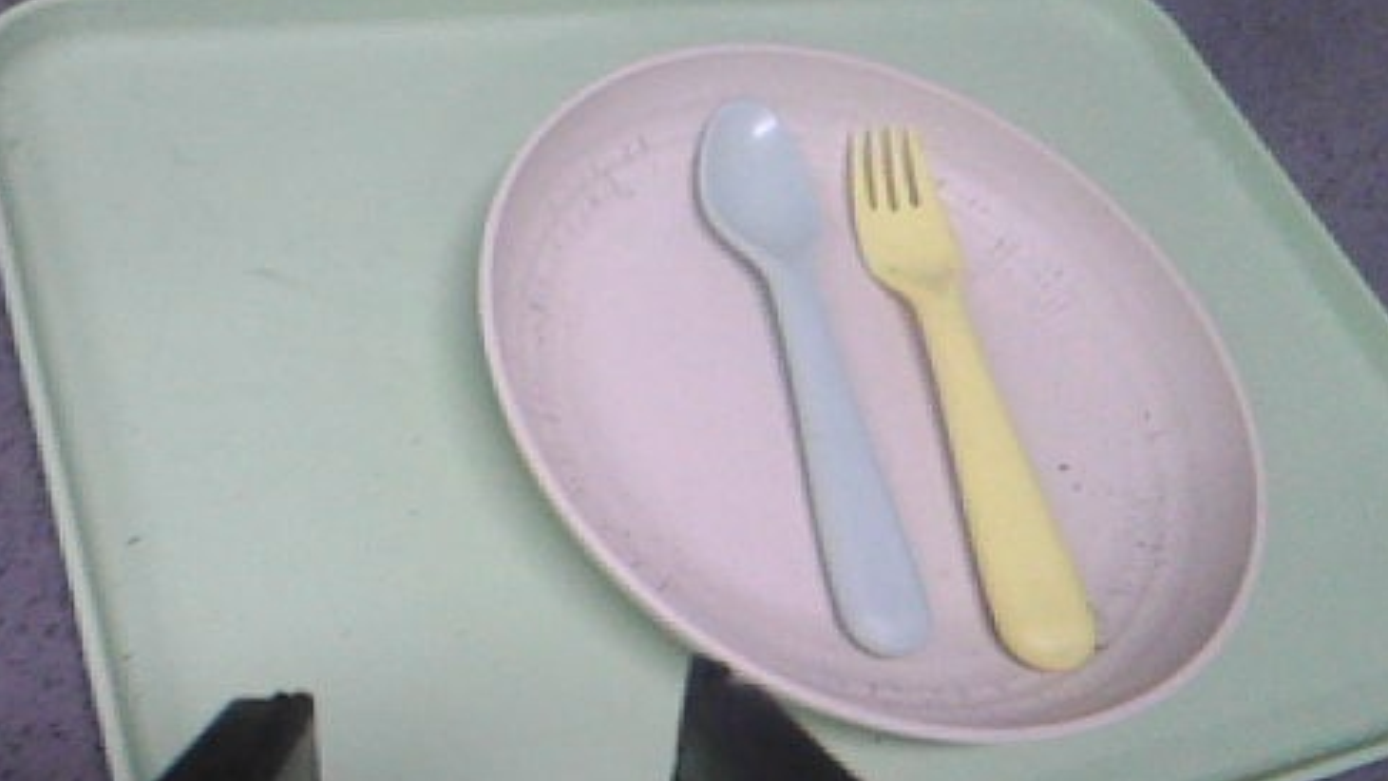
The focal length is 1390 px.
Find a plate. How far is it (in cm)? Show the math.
Position in the image: (622, 326)
Opposite edges: (573, 100), (1167, 694)
Size in the image = √((1167 - 573)² + (694 - 100)²) = 840 px
True size ≈ 19.5 cm
Depth = focal length · true size / size in the image = 1390 · 19.5 / 840 = 32.3 cm
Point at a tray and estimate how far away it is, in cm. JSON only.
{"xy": [237, 178], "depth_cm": 34.7}
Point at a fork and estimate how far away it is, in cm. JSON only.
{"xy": [1027, 574], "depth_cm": 32.8}
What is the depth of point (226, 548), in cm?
29.6
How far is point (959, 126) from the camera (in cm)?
38.7
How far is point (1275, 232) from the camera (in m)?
0.43
